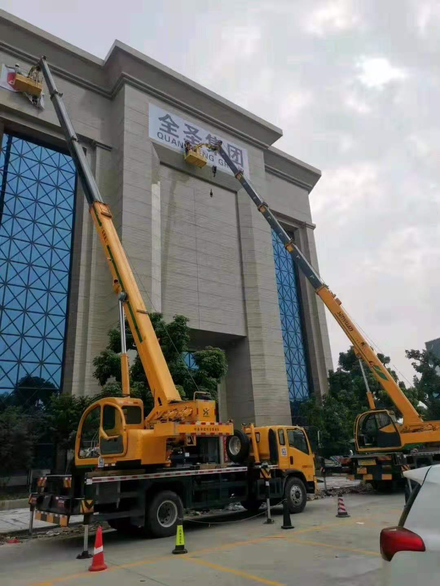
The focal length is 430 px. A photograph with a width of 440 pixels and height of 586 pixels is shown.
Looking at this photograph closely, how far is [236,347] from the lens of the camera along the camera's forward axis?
1267 inches

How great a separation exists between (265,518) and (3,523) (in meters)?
7.88

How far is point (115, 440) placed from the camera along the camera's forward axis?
1034cm

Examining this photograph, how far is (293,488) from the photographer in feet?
42.9

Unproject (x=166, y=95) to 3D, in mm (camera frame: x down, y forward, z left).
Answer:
(-14562, 31656, 3906)

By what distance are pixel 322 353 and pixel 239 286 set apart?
451 inches

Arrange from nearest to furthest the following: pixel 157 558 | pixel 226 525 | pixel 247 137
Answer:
pixel 157 558 → pixel 226 525 → pixel 247 137

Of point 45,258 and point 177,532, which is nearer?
point 177,532

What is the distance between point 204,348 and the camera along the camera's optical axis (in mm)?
33031

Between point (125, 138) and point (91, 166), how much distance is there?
9.76ft

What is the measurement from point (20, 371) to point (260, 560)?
19.7m

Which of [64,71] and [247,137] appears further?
[247,137]

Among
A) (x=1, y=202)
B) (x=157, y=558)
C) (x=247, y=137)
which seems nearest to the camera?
(x=157, y=558)

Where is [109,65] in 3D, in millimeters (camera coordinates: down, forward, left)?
(-16032, 30359, 7765)

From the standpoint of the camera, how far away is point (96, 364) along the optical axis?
18.2 metres

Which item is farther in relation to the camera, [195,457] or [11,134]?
[11,134]

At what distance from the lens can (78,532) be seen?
1173cm

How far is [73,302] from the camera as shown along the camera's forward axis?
26062 mm

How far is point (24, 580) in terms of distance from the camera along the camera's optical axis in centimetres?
686

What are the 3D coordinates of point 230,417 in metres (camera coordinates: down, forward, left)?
(9.09, 31.38, -0.76)

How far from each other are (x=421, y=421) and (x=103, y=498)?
1310cm

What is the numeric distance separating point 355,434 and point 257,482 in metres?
7.20

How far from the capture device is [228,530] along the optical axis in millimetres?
10727
